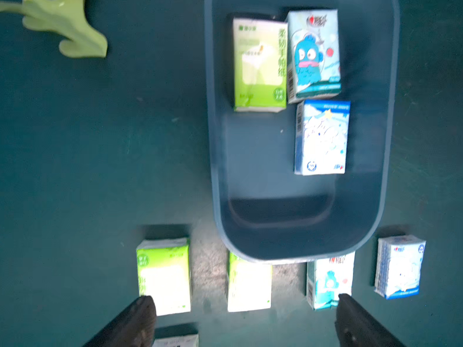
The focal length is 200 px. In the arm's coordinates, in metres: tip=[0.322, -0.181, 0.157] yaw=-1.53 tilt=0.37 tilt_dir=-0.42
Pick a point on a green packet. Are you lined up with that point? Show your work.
Green packet: pixel (259, 64)
Going straight down, the gripper lands at: (230, 225)
Error right in the picture ≈ 0.031 m
Error up in the picture ≈ 0.139 m
Picture right, in the arm's axes = (cos(yaw), sin(yaw)) = (cos(-1.53), sin(-1.53)) = (0.041, -0.999)
Picture up, in the arm's axes = (-sin(yaw), cos(yaw)) = (0.999, 0.041)
Move = error right × picture right + error up × picture up = 0.031 × (0.041, -0.999) + 0.139 × (0.999, 0.041) = (0.140, -0.025) m
Goal = tip + move = (0.322, -0.181) + (0.140, -0.025) = (0.462, -0.206) m
Distance to move = √(0.140² + (-0.025)²) = 0.142 m
Lined up (within 0.02 m)? 0.142 ≥ 0.02, so no
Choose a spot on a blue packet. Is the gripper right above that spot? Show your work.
Blue packet: pixel (313, 52)
Going straight down, the gripper lands at: (230, 225)
Error right in the picture ≈ 0.085 m
Error up in the picture ≈ 0.152 m
Picture right, in the arm's axes = (cos(yaw), sin(yaw)) = (cos(-1.53), sin(-1.53)) = (0.041, -0.999)
Picture up, in the arm's axes = (-sin(yaw), cos(yaw)) = (0.999, 0.041)
Move = error right × picture right + error up × picture up = 0.085 × (0.041, -0.999) + 0.152 × (0.999, 0.041) = (0.155, -0.079) m
Goal = tip + move = (0.322, -0.181) + (0.155, -0.079) = (0.477, -0.260) m
Distance to move = √(0.155² + (-0.079)²) = 0.174 m
Lined up (within 0.02 m)? 0.174 ≥ 0.02, so no
